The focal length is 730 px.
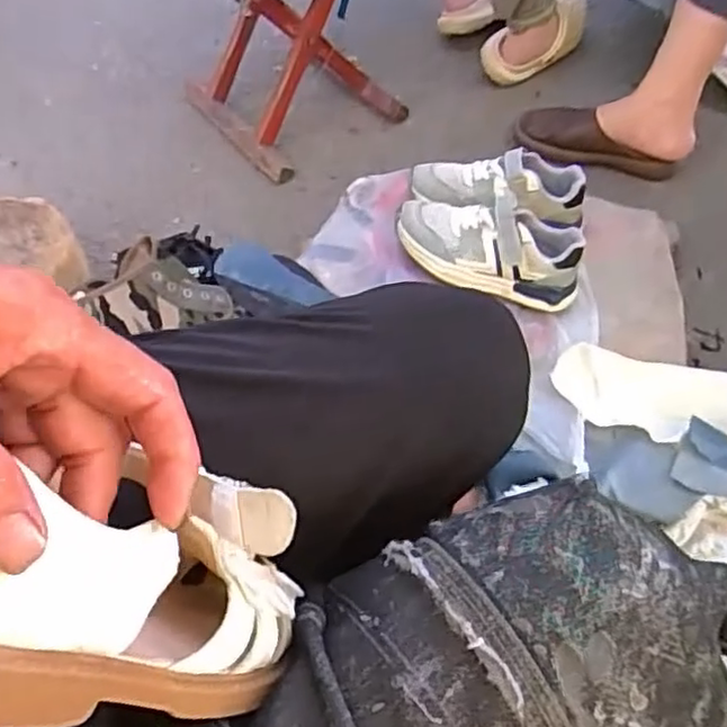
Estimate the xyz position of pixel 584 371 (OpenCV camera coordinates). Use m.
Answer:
(0.246, 0.009, 0.807)

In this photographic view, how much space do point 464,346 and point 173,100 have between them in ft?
3.826

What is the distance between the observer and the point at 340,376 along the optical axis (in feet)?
1.063

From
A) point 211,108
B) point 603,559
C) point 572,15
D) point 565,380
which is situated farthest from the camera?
point 572,15

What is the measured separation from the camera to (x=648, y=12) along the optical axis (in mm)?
1667

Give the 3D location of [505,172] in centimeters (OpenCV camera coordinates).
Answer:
(17.2, -23.0, 87.5)

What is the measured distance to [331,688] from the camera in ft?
0.868

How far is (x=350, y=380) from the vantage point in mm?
323

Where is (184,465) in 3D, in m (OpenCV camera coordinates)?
(-0.057, 0.032, 0.229)

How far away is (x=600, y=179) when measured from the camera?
3.922 ft

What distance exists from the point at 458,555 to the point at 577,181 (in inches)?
28.02

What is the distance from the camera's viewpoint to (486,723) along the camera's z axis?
24.8cm

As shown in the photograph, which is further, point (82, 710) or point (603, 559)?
point (603, 559)

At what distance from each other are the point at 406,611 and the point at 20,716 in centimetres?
13.7

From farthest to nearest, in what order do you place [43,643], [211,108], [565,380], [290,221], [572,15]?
[572,15] → [211,108] → [290,221] → [565,380] → [43,643]

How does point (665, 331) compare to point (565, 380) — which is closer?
point (565, 380)

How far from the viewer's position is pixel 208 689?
10.24 inches

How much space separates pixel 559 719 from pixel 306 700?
0.091m

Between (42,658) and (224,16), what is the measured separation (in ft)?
5.747

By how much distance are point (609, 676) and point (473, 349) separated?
14.6cm

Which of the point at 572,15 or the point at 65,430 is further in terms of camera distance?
the point at 572,15

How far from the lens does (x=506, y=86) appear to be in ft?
4.507

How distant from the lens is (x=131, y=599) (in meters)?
0.226
